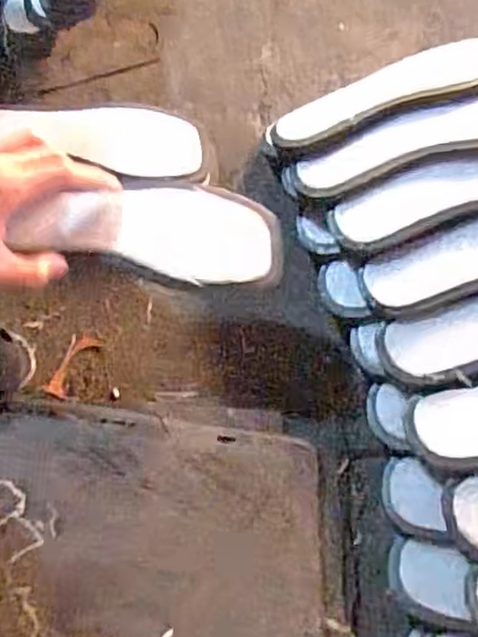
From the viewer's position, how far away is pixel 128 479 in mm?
572

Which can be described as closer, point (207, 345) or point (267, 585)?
point (267, 585)

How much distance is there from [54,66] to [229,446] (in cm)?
47.6

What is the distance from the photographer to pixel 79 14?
2.096 ft

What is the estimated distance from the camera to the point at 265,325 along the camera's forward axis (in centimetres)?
64.0

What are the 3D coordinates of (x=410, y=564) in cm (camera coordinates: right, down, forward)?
(13.2, 19.2, 58.4)

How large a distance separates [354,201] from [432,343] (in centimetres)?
13.9

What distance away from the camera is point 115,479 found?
571mm

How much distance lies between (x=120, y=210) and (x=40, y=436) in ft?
0.679

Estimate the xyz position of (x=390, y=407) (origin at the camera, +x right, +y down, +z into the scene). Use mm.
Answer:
(125, 71, 602)

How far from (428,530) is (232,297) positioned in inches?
9.94

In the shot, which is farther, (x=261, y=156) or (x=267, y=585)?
(x=261, y=156)

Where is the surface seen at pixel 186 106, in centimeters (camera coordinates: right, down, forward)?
(-5.9, -23.4, 69.7)

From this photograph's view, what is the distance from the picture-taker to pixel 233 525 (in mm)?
573

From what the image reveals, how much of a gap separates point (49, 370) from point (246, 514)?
21.5 cm

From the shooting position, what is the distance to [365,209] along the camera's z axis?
1.976ft

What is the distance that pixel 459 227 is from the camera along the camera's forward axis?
58.7cm

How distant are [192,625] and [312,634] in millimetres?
94

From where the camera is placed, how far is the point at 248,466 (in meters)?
0.590

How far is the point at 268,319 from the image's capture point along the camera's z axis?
64.1cm

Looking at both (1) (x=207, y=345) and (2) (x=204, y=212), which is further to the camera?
(1) (x=207, y=345)
